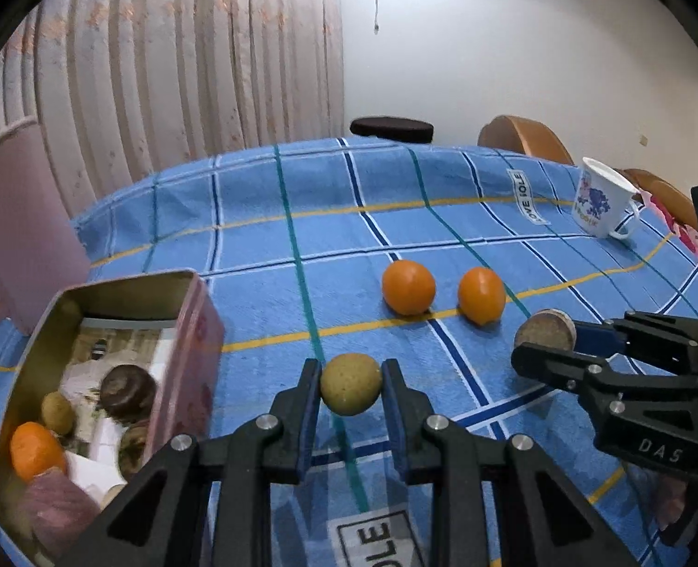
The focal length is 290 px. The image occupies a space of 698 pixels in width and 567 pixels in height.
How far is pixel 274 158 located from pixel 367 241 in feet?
0.497

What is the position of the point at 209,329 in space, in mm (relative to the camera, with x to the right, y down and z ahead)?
(-81, 26, 151)

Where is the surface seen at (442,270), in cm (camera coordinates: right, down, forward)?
(7.6, -1.1, 22.6)

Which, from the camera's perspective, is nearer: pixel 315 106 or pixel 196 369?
pixel 196 369

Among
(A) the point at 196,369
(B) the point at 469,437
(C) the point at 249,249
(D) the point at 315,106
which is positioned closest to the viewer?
(B) the point at 469,437

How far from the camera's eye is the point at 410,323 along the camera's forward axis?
0.183 metres

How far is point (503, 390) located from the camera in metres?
0.141

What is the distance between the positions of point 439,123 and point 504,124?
108.1 cm

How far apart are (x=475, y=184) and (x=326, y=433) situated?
0.325m

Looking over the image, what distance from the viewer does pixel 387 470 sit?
112 mm

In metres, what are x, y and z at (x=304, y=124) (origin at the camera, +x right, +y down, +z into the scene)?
(-0.313, -1.131, 1.780)

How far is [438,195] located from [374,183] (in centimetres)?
7.9

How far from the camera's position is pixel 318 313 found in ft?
0.625

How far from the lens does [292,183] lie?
0.297 metres

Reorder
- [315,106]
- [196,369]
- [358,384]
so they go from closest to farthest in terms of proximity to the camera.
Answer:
1. [358,384]
2. [196,369]
3. [315,106]

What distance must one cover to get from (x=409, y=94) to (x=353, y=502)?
2.653 meters

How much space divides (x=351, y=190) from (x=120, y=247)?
0.941ft

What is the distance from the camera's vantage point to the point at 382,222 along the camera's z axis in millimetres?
286

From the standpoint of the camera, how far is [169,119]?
81.8 centimetres

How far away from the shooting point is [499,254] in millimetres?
246

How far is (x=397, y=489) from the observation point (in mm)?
104

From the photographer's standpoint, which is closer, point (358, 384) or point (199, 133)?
point (358, 384)

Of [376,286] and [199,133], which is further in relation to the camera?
[199,133]
